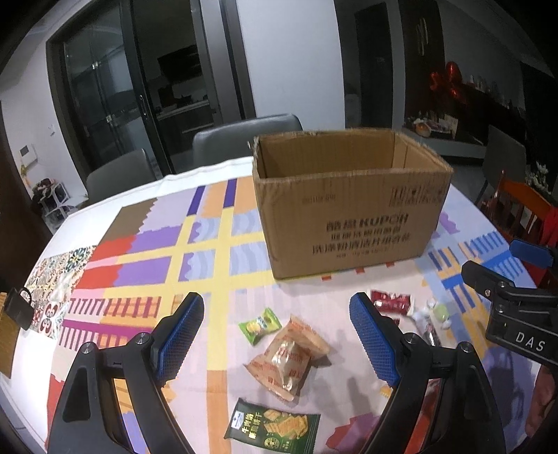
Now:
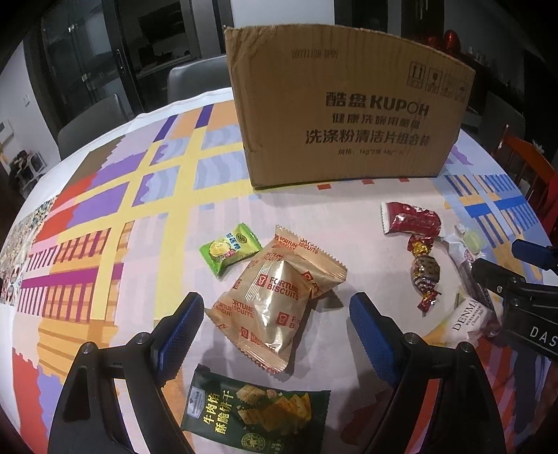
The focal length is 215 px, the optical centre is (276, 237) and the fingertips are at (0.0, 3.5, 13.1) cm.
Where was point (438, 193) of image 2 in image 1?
[418, 272]
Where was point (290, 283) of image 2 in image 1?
[297, 354]
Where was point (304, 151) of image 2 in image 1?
[312, 258]
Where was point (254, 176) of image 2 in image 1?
[275, 273]
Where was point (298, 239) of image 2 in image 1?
[304, 325]
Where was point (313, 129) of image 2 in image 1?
[317, 244]
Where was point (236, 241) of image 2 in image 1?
[264, 322]
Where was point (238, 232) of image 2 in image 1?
[265, 315]
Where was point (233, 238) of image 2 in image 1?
[262, 320]
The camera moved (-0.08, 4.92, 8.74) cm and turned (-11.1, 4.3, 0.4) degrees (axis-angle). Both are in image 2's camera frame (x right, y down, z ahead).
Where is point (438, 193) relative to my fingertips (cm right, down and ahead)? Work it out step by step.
Same point in image 1: (418, 272)
Lens distortion: too large to triangulate
Depth by eye ≈ 19.4 cm
Right of the camera ≈ 19.0 cm
Down from the camera ≈ -5.1 cm
From the fingertips = (right, down, depth) - fingertips = (19.0, -5.1, 19.4) - (0.0, 3.5, 13.1) = (19.0, -8.6, 6.3) cm
If I closed now, would that point be between the fingertips? no
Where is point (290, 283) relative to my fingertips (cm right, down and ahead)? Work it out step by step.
Same point in image 1: (297, 354)
Lens distortion: too large to triangulate
Depth by eye ≈ 11.3 cm
Right of the camera = (x - centre x) · depth / focal length = (290 - 276) · 11.3 / 215 = 0.7 cm
Down from the camera = (y - centre y) · depth / focal length = (283 - 237) · 11.3 / 215 = 2.4 cm
From the fingertips = (right, down, depth) - fingertips = (0.7, 2.4, 11.3) - (0.0, 3.5, 13.1) = (0.7, -1.1, -1.8) cm
If I closed now, would that point be between the fingertips? maybe
